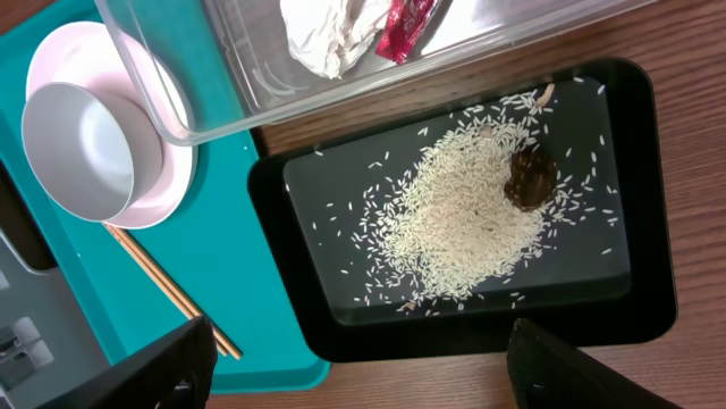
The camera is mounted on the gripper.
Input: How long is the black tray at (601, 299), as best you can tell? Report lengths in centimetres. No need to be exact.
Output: Roughly 27 cm.
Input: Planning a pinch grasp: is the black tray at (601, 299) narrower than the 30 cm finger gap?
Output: yes
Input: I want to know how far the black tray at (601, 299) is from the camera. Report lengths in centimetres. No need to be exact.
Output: I'd say 28 cm.
